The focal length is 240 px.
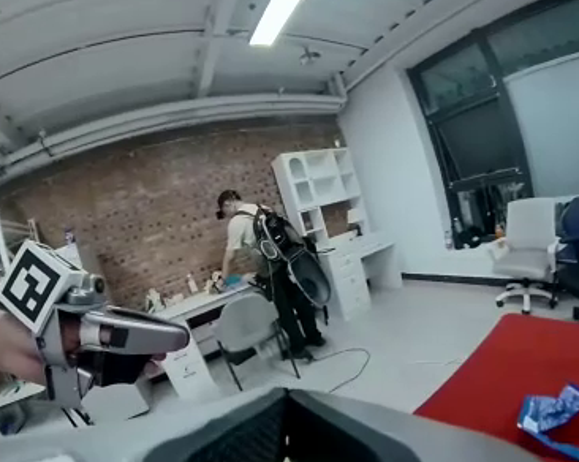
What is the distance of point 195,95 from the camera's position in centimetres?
234.5

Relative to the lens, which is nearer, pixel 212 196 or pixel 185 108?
pixel 185 108

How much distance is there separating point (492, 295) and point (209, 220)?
295.5 cm

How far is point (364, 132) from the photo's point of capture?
2997 mm

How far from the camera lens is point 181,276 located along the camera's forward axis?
2.282m

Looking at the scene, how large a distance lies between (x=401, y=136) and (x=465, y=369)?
9.239 feet

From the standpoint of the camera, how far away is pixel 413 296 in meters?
2.397

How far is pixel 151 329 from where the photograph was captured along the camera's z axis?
0.193 m

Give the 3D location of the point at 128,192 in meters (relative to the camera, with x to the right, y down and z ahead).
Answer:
(-1.596, -0.440, 2.151)

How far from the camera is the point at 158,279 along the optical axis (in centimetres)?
218.6

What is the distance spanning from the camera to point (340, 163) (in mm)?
2997

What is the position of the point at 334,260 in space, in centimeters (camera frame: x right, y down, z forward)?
(44.7, 28.3, 231.8)

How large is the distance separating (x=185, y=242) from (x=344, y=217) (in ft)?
6.551

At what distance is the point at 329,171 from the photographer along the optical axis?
2877mm

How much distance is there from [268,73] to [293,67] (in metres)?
0.296

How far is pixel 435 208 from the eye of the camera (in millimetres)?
2469

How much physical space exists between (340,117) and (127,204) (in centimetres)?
288.1

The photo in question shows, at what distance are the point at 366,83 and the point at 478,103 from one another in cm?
132.6

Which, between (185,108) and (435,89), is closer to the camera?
(185,108)

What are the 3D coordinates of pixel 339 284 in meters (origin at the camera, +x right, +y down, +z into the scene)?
(0.504, 0.523, 2.312)

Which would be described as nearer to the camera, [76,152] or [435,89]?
[76,152]
